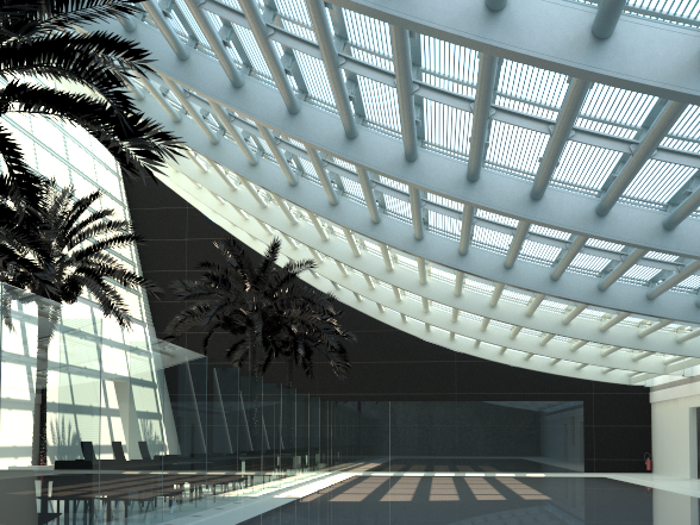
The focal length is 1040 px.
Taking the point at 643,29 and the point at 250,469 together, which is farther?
the point at 250,469

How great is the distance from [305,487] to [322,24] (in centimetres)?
1701

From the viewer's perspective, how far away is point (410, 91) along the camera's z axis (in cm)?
1260

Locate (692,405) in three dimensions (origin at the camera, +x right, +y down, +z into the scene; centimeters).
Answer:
(1071, 449, 3255)

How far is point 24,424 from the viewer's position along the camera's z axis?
9.83m

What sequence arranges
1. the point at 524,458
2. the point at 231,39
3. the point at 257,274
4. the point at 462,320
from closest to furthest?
the point at 231,39 → the point at 257,274 → the point at 462,320 → the point at 524,458

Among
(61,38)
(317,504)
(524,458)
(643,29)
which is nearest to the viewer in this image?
(643,29)

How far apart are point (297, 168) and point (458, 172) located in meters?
7.17

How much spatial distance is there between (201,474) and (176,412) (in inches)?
78.8

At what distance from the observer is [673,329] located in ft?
89.5

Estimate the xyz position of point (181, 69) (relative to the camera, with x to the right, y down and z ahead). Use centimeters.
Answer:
(-257, -290, 1615)

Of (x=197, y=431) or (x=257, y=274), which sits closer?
(x=197, y=431)

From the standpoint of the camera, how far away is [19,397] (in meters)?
9.75

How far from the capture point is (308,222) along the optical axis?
1146 inches

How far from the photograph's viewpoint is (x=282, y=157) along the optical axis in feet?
65.5

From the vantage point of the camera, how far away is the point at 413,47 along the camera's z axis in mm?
12210

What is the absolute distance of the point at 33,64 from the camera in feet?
33.8

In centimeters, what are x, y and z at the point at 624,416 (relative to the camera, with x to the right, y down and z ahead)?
(1028, 577, 3885)

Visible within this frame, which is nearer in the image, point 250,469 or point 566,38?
point 566,38

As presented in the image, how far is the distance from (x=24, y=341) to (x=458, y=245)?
41.9 ft

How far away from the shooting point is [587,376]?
38683 mm

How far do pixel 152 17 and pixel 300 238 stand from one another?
45.2ft

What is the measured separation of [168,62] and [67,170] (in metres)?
19.6
